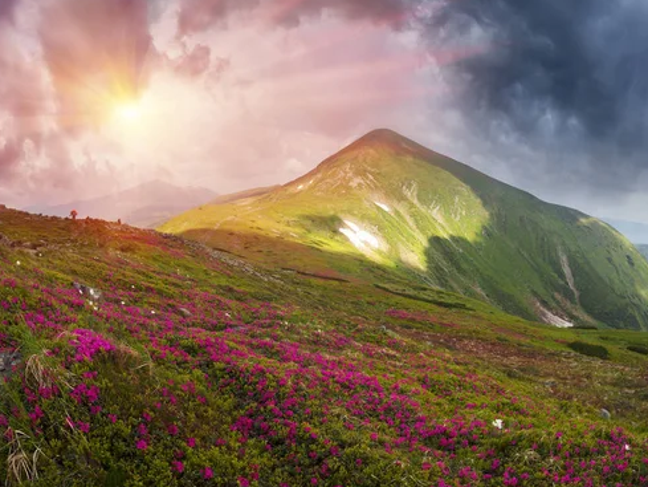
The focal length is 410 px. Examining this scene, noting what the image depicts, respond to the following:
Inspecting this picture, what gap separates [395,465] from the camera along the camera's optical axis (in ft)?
43.7

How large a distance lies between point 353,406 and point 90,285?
69.9 ft

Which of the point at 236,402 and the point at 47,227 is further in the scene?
the point at 47,227

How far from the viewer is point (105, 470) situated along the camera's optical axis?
10.1 metres

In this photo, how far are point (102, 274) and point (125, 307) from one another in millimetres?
10050

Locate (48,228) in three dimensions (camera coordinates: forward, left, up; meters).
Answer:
(58.08, 40.72, 2.08)

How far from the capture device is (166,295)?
1306 inches

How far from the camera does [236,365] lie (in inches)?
675

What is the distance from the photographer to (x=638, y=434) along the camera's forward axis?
20448mm

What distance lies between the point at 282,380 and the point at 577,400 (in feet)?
75.0

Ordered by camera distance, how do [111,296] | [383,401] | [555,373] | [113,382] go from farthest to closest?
[555,373]
[111,296]
[383,401]
[113,382]

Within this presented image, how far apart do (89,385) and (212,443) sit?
161 inches

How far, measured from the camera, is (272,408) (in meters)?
15.0

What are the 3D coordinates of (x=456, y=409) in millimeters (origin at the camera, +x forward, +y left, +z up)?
(20587, -6523, -8226)

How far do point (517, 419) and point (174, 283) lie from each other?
3101 cm

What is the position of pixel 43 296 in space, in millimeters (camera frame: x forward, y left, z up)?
(18205, 12980, -2469)

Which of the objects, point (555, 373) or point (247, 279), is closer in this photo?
point (555, 373)

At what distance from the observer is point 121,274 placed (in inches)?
1378

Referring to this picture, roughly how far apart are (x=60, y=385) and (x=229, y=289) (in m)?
35.0

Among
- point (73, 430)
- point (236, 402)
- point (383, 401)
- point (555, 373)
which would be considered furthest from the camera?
point (555, 373)

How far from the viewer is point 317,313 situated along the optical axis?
152 feet

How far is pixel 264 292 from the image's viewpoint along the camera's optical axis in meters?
52.1

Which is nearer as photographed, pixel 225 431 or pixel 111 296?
pixel 225 431
